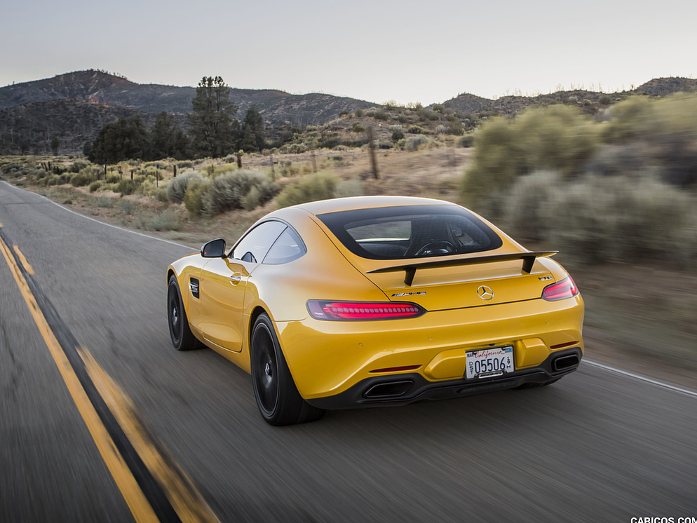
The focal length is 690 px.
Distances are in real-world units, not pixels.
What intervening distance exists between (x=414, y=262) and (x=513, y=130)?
9483 millimetres

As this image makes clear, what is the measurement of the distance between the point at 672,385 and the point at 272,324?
3059mm

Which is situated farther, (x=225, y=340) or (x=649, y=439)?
(x=225, y=340)

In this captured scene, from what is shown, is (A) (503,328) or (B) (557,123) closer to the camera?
(A) (503,328)

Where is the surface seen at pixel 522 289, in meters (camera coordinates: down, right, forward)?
(0.17, 1.05, 4.16)

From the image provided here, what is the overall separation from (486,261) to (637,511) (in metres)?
1.61

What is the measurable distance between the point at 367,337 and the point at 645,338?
3.85 meters

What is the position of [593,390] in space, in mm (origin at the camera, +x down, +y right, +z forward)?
(935, 1772, 5012)

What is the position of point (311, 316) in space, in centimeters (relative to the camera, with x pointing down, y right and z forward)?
(32, -22, 408)

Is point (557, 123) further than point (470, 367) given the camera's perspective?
Yes

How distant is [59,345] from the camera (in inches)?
277

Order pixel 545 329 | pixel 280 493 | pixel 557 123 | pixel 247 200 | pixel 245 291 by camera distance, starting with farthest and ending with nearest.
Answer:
pixel 247 200
pixel 557 123
pixel 245 291
pixel 545 329
pixel 280 493

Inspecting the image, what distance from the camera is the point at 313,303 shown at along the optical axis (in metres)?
4.11

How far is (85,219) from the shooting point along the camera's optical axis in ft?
81.5

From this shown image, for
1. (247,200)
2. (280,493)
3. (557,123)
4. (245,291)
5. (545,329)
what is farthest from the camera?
(247,200)

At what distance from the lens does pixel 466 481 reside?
139 inches

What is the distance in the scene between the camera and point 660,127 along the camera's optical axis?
1049cm

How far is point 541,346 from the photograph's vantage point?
13.5 feet

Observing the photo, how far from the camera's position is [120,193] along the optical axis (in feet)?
140

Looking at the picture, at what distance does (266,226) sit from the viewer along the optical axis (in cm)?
545

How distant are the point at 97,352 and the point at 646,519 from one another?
5.23 meters

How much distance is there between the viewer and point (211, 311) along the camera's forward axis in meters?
5.76

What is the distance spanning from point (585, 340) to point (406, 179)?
13741 mm
